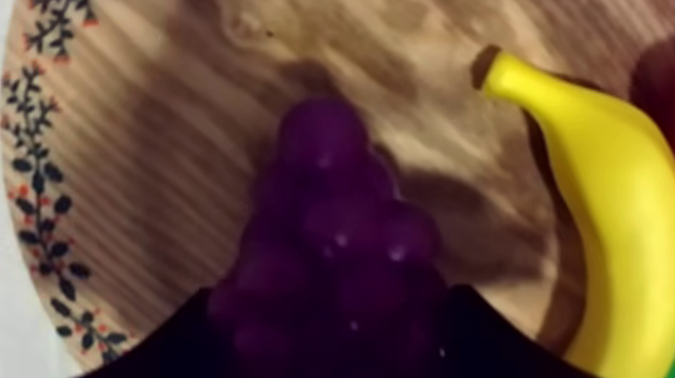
the surface at (13, 174) distance to camera: 12.6cm
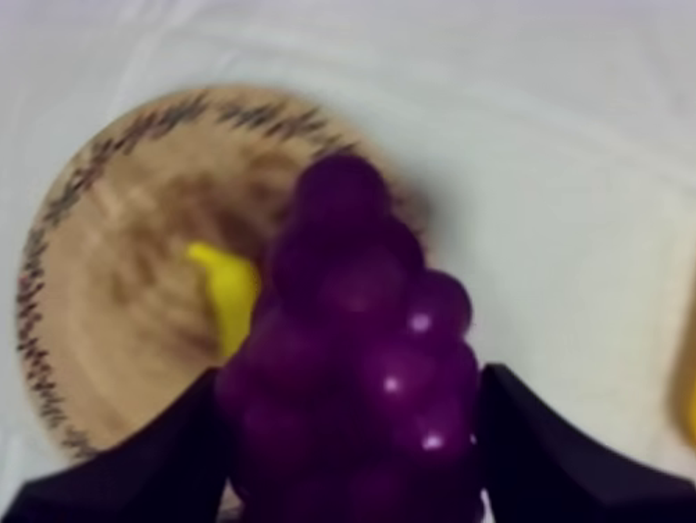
the surface at (431, 290) distance to camera: 10.3cm
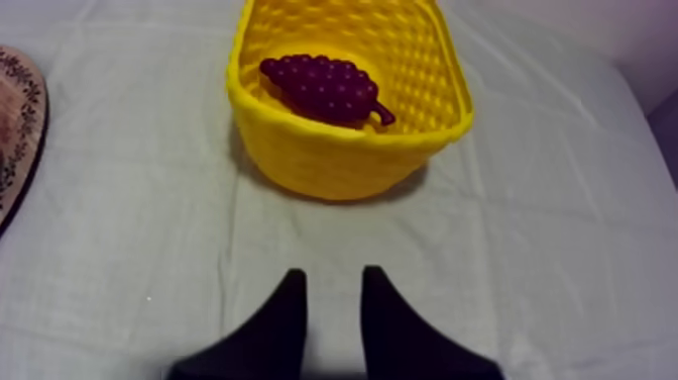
the surface at (452, 168) distance to camera: 38.3cm
